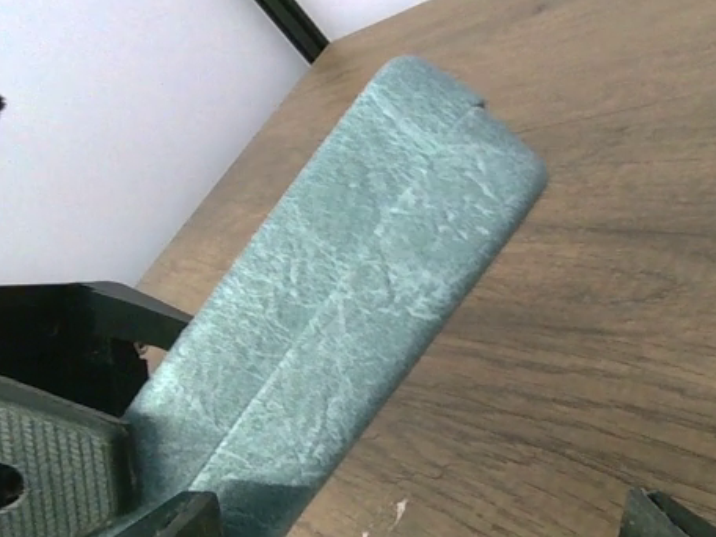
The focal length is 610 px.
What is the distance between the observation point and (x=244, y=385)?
101 millimetres

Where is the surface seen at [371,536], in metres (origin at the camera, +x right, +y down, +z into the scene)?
(0.005, 0.104, 0.232)

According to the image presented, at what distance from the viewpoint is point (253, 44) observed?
804 millimetres

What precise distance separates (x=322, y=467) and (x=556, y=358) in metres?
0.15

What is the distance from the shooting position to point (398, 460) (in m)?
0.25

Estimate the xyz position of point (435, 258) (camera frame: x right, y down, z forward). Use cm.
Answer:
(1.2, -0.2, 9.7)

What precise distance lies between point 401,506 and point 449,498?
0.02m

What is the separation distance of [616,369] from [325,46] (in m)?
0.72

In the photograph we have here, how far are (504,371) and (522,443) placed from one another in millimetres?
35

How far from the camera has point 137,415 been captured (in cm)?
10.3

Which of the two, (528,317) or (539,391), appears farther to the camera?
(528,317)

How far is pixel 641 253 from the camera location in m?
0.23

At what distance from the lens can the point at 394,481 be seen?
24.2 cm

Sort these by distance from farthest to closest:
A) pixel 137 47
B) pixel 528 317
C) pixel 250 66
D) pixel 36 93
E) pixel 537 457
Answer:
1. pixel 250 66
2. pixel 137 47
3. pixel 36 93
4. pixel 528 317
5. pixel 537 457

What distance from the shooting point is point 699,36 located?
29.4cm

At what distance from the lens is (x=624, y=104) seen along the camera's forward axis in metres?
0.30

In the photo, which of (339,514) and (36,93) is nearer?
(339,514)

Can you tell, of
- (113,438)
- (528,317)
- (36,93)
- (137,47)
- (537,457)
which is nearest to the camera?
(113,438)

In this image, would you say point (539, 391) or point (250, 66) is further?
point (250, 66)

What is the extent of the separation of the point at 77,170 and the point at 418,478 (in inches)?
23.23

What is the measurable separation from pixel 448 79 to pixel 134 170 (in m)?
0.68

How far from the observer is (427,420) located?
25.2 cm

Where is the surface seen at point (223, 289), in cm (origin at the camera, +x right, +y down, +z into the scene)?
(-2.2, 0.4, 10.3)
